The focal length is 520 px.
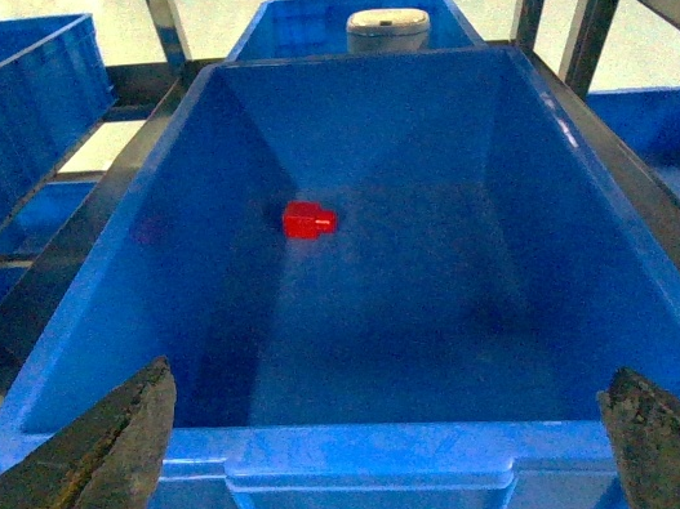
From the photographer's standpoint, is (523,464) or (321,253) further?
(321,253)

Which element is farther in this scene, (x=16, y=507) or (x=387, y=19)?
(x=387, y=19)

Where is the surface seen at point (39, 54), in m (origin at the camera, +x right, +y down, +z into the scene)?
(-0.465, -0.309, 0.798)

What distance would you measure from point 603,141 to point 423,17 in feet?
1.118

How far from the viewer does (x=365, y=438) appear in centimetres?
22.2

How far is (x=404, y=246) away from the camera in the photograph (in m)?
0.585

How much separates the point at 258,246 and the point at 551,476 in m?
0.429

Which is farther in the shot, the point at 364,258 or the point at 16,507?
the point at 364,258

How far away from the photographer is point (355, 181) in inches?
26.52

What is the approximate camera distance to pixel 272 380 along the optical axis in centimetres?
45.9

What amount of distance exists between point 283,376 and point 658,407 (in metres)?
0.400

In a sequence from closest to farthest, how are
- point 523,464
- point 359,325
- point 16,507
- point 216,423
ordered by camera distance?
point 16,507 → point 523,464 → point 216,423 → point 359,325

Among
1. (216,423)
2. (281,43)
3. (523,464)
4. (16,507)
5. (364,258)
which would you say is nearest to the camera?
(16,507)

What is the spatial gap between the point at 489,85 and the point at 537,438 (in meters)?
0.469

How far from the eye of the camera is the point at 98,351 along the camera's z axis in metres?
0.303

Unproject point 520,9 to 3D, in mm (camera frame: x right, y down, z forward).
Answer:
(315, -429, 905)

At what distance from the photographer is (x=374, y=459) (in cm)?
21.5

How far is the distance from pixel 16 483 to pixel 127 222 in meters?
0.315

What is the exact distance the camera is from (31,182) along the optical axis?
2.510 feet

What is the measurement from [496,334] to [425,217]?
0.190m

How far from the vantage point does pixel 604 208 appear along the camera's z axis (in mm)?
342

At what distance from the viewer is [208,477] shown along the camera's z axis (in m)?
0.227

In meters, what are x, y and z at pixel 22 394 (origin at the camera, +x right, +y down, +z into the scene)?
(-0.156, 0.069, 0.251)
